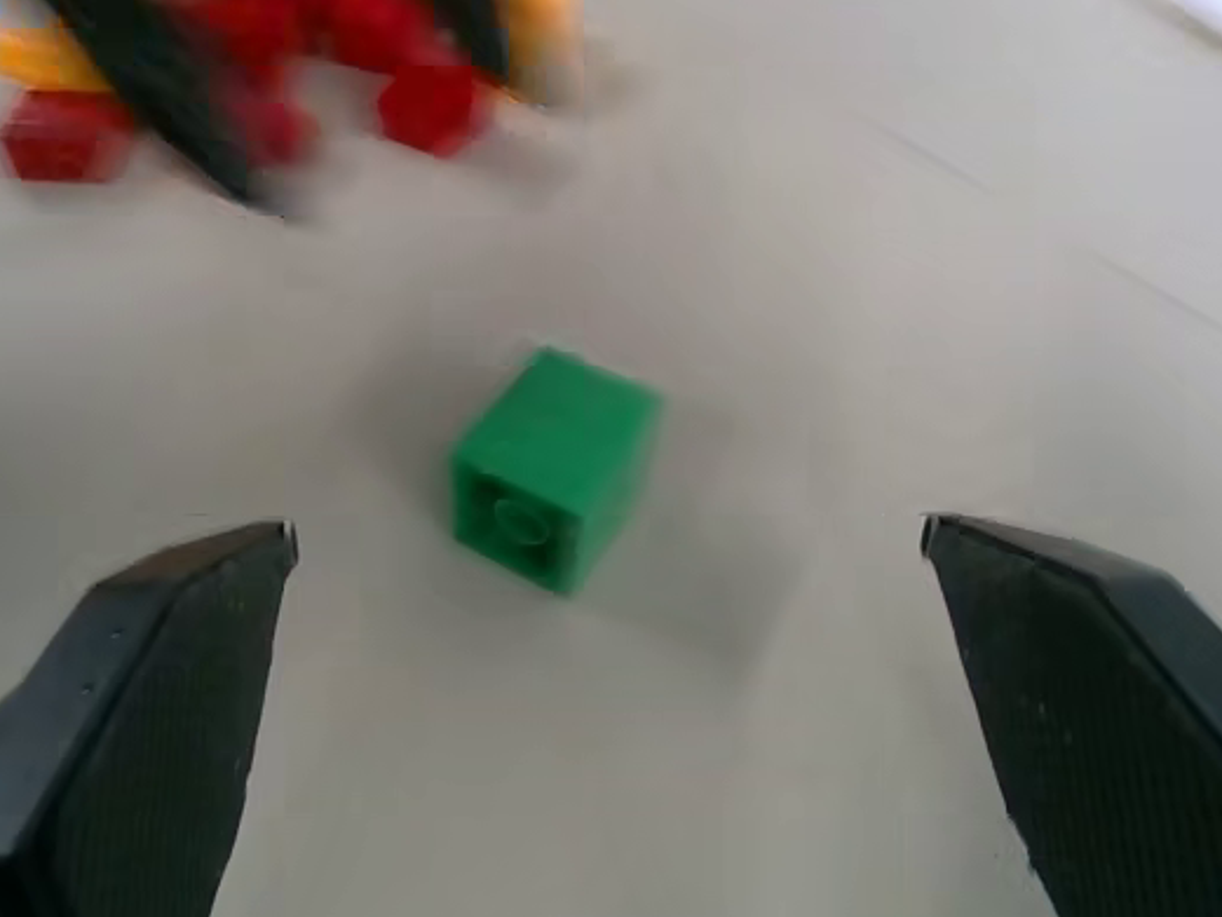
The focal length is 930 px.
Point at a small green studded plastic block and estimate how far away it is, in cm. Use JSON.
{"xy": [550, 467], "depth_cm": 18.6}
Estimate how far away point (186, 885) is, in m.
0.072
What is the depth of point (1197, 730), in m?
0.061
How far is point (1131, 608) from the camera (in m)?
0.069
